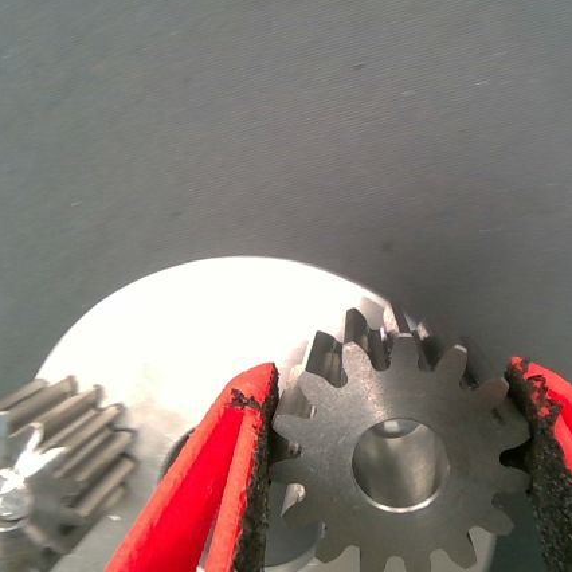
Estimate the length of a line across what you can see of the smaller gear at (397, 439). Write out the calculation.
Real size ≈ 3.8 cm
Edges: (280, 436), (522, 443)
Apparent size = √((522 − 280)² + (443 − 436)²) = 242 px
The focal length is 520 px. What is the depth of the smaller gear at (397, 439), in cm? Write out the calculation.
Depth = focal length × real size / apparent size = 520 × 3.8 / 242 = 8.2 cm
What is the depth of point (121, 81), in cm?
14.1
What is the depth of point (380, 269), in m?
0.14
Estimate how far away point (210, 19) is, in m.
0.14
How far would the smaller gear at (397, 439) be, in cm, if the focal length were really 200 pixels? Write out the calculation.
Depth = focal length × real size / apparent size = 200 × 3.8 / 242 = 3.1 cm
